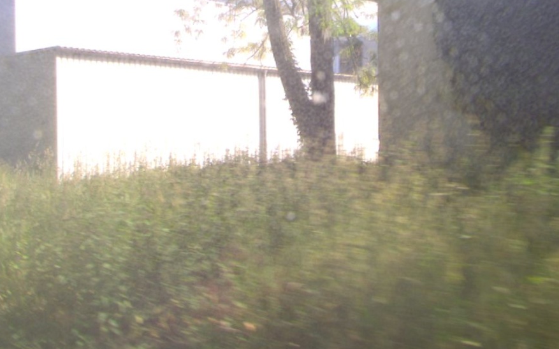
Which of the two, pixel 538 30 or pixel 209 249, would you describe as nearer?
pixel 209 249

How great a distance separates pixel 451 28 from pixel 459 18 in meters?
0.24

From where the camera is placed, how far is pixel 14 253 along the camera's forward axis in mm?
5015

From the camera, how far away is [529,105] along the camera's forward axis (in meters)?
10.1

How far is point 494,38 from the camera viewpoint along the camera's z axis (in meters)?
10.6

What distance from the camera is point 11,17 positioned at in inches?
1840

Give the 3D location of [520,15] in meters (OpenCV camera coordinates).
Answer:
(3.92, -2.49, 10.17)

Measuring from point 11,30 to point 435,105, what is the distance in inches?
1691

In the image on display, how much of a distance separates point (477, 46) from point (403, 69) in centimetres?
175

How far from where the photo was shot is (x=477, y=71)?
35.5ft

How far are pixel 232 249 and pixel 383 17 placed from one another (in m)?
9.36

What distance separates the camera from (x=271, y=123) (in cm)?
2350

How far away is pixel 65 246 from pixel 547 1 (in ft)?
26.3

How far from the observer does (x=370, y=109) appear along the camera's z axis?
2664 centimetres

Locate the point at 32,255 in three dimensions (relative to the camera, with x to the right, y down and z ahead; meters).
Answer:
(-2.07, 0.65, 5.23)

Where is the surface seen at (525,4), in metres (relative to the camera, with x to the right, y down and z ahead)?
(4.01, -2.67, 10.19)

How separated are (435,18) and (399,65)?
46.2 inches

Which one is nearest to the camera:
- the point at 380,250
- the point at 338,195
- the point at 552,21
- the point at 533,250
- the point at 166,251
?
the point at 533,250

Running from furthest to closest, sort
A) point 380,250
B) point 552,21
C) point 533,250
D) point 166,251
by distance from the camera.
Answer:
point 552,21
point 166,251
point 380,250
point 533,250

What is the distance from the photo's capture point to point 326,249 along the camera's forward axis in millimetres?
4355

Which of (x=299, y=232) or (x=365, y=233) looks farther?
(x=299, y=232)

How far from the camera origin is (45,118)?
19.6 metres

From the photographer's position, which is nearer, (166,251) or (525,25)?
(166,251)
